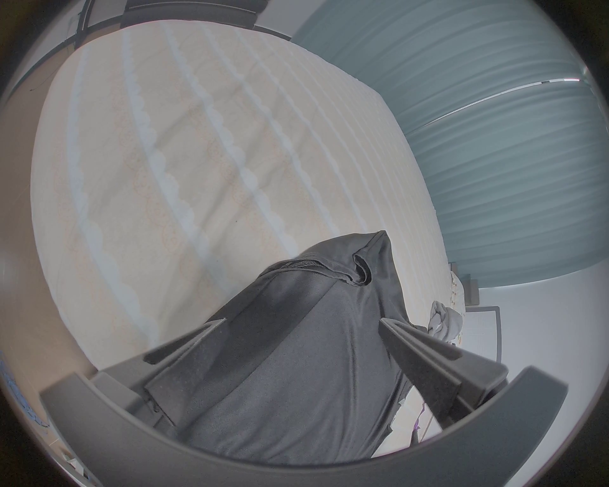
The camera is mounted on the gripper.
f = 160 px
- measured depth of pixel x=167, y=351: 5.0 centimetres
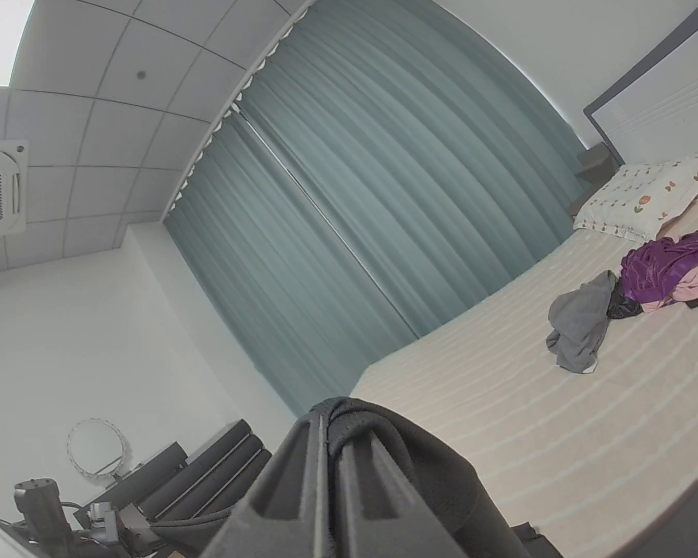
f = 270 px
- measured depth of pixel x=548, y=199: 147.8 centimetres
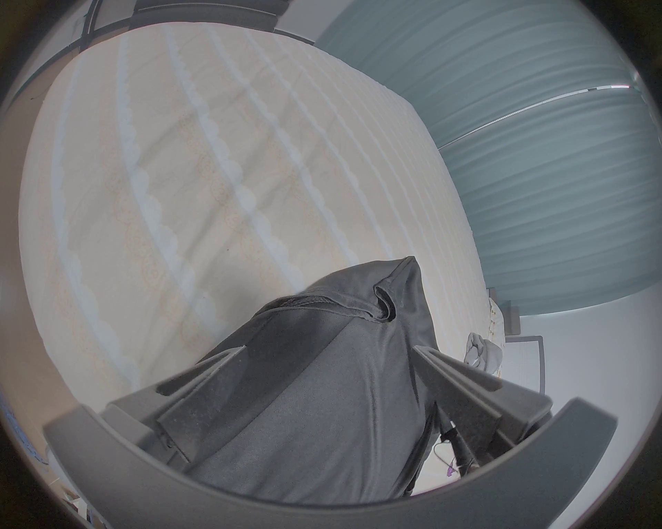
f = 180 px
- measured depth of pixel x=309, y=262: 17.4 centimetres
